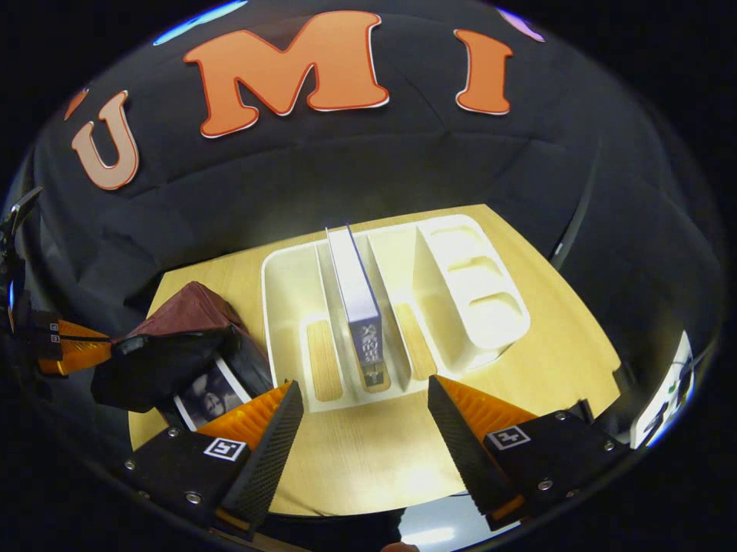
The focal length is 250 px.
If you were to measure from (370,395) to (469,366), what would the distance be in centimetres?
16.8

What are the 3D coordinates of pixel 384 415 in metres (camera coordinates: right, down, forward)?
(0.029, 0.254, 0.339)

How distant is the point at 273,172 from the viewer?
44.1 centimetres

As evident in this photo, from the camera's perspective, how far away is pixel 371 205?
0.596m

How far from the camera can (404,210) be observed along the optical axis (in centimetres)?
64.1

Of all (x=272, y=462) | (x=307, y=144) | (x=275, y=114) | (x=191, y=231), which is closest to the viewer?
(x=272, y=462)

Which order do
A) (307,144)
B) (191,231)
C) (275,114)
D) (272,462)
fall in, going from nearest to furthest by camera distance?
(272,462) → (275,114) → (307,144) → (191,231)

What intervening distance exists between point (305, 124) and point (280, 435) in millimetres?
494

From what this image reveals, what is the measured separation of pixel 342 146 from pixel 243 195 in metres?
0.243

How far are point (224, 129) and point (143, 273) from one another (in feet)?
1.631

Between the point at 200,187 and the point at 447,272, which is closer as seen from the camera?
the point at 447,272

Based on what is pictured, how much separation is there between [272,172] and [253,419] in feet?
1.629

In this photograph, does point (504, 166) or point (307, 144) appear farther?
point (504, 166)

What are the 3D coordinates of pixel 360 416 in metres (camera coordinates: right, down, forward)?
(-0.009, 0.258, 0.339)

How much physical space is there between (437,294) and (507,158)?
0.507 m

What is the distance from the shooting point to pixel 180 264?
558mm

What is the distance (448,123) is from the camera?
0.411m

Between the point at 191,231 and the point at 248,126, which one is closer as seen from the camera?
the point at 248,126

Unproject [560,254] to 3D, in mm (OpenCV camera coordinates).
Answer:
(738, -97, 726)

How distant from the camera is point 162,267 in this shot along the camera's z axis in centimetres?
51.2

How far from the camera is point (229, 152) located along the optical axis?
1.191 ft

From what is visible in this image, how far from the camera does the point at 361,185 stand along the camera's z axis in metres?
0.530

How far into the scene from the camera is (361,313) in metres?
0.203
